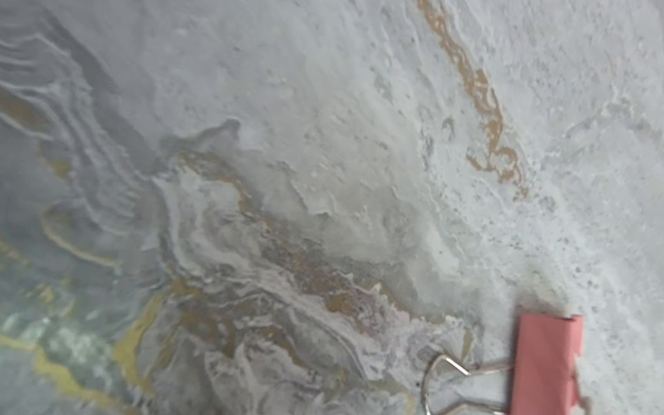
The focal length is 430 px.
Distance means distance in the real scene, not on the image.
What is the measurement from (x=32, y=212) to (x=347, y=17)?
8.6 centimetres

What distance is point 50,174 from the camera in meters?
0.108

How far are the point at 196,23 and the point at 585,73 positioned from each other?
5.16 inches

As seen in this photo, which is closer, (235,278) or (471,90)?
(235,278)

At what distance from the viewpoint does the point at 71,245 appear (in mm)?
108

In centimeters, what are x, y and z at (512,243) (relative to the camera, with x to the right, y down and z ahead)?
(6.2, 1.2, 13.8)

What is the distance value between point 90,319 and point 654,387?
0.650 feet

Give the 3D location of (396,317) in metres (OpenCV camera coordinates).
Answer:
(0.020, 0.031, 0.126)

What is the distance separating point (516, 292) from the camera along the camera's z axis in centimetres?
13.8

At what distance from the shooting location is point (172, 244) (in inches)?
4.44

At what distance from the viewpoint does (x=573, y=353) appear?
12.3 cm

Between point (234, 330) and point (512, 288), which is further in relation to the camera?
point (512, 288)

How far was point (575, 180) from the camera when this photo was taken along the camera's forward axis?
0.484 ft

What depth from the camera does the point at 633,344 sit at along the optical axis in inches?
5.97

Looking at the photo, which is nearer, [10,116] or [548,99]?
[10,116]

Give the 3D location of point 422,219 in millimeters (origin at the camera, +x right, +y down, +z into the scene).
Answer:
(28, 4, 130)

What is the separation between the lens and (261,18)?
12.2 cm

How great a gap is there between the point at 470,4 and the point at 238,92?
0.258ft

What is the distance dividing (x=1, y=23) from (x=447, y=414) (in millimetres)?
139

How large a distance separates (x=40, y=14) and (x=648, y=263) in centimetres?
20.5

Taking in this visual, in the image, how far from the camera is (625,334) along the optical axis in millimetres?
150
